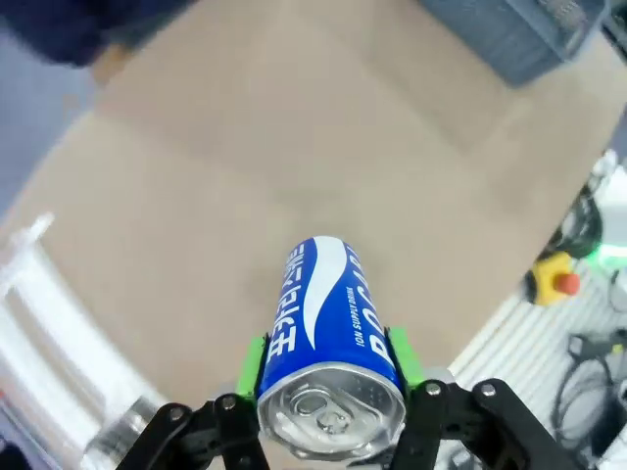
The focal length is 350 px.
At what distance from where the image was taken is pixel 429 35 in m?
0.415

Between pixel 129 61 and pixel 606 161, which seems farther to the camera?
pixel 606 161

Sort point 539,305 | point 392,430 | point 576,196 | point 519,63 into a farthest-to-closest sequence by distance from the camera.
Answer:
point 539,305 > point 576,196 > point 519,63 > point 392,430

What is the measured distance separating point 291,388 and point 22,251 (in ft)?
1.616

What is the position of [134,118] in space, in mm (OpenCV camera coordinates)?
(-239, -173, 390)

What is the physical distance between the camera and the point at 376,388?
11.1 cm

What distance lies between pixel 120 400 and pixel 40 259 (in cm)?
22.1

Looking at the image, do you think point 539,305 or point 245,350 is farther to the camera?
point 539,305

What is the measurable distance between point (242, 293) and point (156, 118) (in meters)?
0.246

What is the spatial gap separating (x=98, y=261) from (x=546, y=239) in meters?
0.597

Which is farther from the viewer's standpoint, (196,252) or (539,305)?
(539,305)

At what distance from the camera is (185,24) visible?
394 mm

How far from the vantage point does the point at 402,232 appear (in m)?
0.412

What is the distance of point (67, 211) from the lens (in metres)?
0.384

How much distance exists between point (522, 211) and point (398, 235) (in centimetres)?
18.4

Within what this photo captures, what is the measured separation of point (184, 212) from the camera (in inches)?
15.57

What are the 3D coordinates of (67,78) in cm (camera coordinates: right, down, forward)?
(-119.9, -82.9, 122.4)

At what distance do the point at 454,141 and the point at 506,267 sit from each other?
0.178m

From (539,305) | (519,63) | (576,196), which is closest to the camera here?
(519,63)

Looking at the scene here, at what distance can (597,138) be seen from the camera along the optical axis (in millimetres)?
431

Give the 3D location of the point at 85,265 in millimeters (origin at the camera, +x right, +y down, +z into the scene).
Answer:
(-301, 16, 386)

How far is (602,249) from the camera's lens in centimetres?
54.8

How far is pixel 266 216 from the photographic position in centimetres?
40.2
